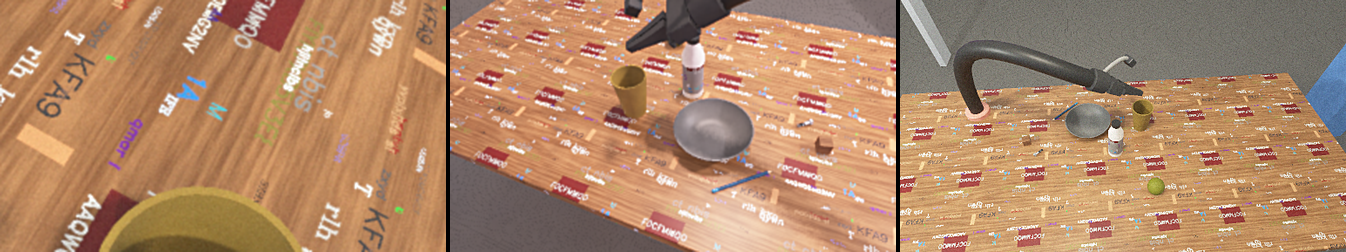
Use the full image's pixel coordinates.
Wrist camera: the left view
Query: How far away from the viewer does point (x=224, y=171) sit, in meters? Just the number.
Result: 0.327
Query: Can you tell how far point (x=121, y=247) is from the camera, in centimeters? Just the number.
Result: 20.0
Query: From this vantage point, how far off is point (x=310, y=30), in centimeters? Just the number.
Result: 39.8
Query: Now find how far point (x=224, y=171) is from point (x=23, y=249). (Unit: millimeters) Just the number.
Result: 125
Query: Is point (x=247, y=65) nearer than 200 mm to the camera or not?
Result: No.
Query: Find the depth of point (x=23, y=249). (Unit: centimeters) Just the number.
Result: 27.5
